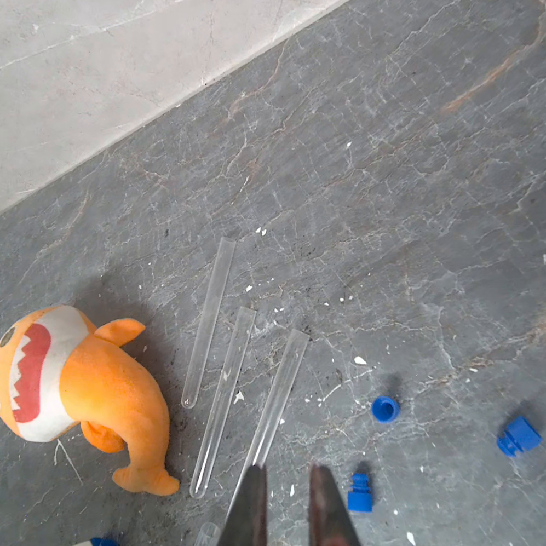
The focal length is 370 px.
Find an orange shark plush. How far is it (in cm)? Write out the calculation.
Location: (63, 375)
Opposite edges: (1, 417), (161, 393)
Span in pixels = √((161 − 1)² + (417 − 393)²) = 162 px
Actual span ≈ 15.4 cm
Distance = focal length × actual span ÷ span in pixels = 370 × 15.4 ÷ 162 = 35.2 cm
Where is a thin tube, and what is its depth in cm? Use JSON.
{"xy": [227, 245], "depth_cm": 36.1}
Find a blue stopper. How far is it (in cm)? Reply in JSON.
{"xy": [519, 439], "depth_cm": 20.2}
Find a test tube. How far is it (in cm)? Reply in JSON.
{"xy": [245, 316], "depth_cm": 32.5}
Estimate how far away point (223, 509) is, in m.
0.293
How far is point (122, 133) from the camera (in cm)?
52.9
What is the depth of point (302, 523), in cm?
25.3
